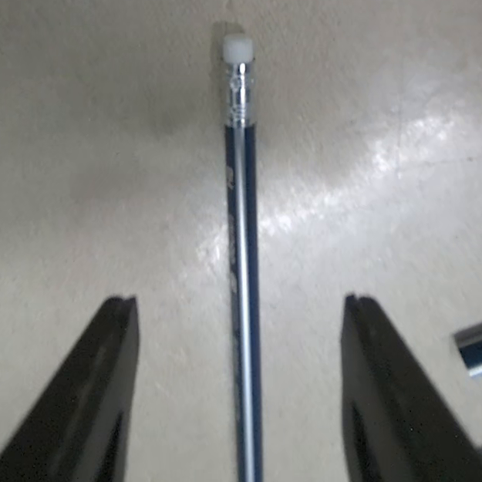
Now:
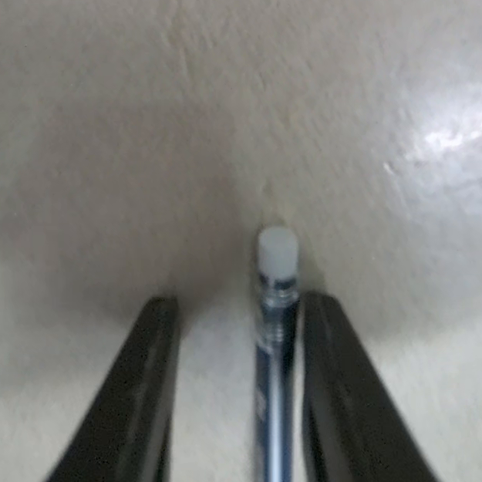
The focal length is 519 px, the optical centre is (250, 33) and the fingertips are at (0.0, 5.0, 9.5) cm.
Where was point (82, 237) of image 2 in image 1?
[90, 52]
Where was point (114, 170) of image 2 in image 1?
out of view
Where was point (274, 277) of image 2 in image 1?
[237, 64]
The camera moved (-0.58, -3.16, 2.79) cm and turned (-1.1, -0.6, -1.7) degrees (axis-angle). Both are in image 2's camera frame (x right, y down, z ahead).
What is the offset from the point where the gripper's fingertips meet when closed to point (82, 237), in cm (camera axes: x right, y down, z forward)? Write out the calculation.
Match in image 1: (90, 52)
Lens distortion: small
With the camera's turn undone = (90, 52) rotated by (1.1, 0.6, 1.7) degrees = (96, 37)
Disparity in y = 37 - 237 = -200 px
Pixels from centre = 37 - 33 = 4 px
Depth = (focal length * move down - pixels from centre * move ahead) / disparity = (519 * (-3.16) - 4 * 2.79) / (-200) = (-1640.04 - 11.16) / (-200) = -1651.2 / (-200) = 8.3 cm
Right of the camera ≈ -2.7 cm
Down from the camera ≈ 3.0 cm
Offset = (right, down, depth) - fingertips = (-2.7, 3.0, 8.3) - (0.0, 5.0, 9.5) = (-2.7, -2.0, -1.2) cm
Between the fingers? no
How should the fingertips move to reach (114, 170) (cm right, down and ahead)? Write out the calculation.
Match in image 1: out of view, so can't triangulate
Depth by eye ≈ 8.4 cm
Right of the camera = (x - centre x) * depth / focal length = (114 - 250) * 8.4 / 519 = -2.2 cm
Down from the camera = (y - centre y) * depth / focal length = (170 - 33) * 8.4 / 519 = 2.2 cm
Offset = (right, down, depth) - fingertips = (-2.2, 2.2, 8.4) - (0.0, 5.0, 9.5) = (-2.2, -2.8, -1.1) cm
Between the fingers? no
